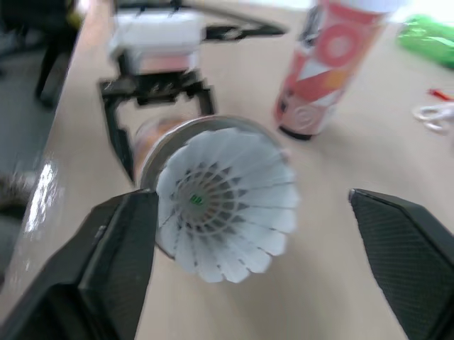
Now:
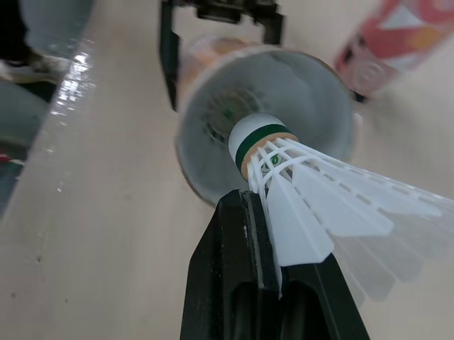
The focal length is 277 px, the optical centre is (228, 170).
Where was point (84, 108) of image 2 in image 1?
[56, 215]
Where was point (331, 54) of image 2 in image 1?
[269, 109]
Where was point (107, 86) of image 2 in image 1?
[75, 189]
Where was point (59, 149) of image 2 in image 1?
[37, 261]
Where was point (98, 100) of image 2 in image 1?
[69, 204]
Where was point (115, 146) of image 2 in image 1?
hidden
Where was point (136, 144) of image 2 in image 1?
hidden
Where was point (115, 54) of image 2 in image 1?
[78, 159]
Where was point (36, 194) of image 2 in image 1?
hidden
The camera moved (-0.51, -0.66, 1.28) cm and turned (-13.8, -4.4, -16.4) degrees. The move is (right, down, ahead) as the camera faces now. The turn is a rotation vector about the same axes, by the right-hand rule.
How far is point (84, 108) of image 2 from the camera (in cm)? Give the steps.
Match in image 1: (56, 215)
Lens distortion: small
With the camera's turn undone = (56, 215) rotated by (13.8, 4.4, 16.4) degrees = (86, 102)
Parallax in y = 102 - 108 = -6 px, too small to triangulate
Depth by eye ≈ 21.2 cm
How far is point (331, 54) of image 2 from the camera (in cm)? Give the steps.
Match in image 1: (269, 109)
Lens distortion: small
With the camera's turn undone = (269, 109) rotated by (13.8, 4.4, 16.4) degrees = (323, 52)
Parallax in x = 323 - 331 = -8 px, too small to triangulate
Depth by eye ≈ 30.5 cm
